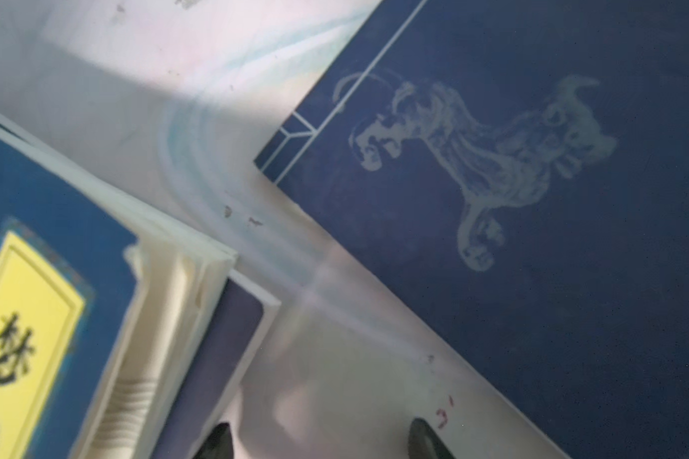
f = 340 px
**Question:** Which one, up or down in the camera frame, makes the tool point straight at the book located at <532, 145>?
**Answer:** up

**Question:** Along the approach direction, how far is the book located at <532, 145> past the fingertips in millimetres? Leave out the unit.
**Answer:** 30

**Question:** Is it a move to the right to line the TCP up with the book located at <532, 145>? Write 1 for yes and 0 for no.
**Answer:** 1

